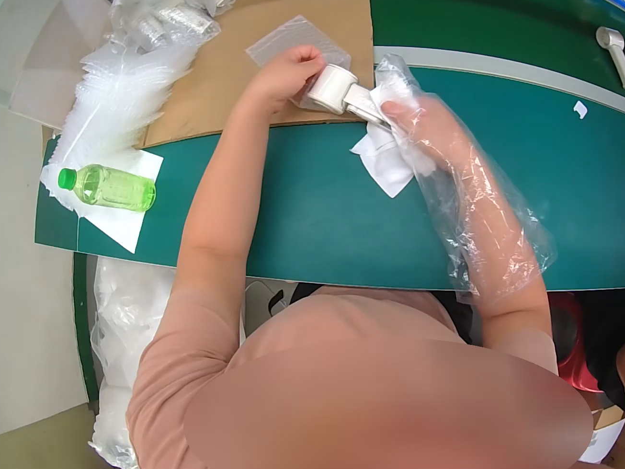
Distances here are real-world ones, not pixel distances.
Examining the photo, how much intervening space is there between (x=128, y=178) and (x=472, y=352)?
553 millimetres

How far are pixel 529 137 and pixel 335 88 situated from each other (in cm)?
31.0

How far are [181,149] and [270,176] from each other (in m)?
0.188

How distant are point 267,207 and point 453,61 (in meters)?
0.384

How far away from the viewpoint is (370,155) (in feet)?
1.330

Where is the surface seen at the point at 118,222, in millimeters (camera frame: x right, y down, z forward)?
(-403, -25, 513)

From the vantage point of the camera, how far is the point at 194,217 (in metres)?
0.346

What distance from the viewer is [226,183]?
1.117 ft

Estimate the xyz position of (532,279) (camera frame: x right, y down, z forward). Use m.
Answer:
(0.263, 0.055, 0.278)

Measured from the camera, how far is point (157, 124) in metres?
0.494

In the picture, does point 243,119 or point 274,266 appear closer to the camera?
point 243,119

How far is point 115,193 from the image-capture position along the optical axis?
15.68 inches

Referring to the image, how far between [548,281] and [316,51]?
482 mm

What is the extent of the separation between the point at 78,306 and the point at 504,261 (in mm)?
2052

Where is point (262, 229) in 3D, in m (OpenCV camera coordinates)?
(-0.080, -0.007, 0.459)

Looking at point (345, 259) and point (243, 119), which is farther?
point (345, 259)

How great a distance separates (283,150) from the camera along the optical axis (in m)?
0.453

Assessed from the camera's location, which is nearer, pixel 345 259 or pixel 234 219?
pixel 234 219

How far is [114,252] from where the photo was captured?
21.00 inches

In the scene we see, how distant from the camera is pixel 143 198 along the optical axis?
47.7 centimetres

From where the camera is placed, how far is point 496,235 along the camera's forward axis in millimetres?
288
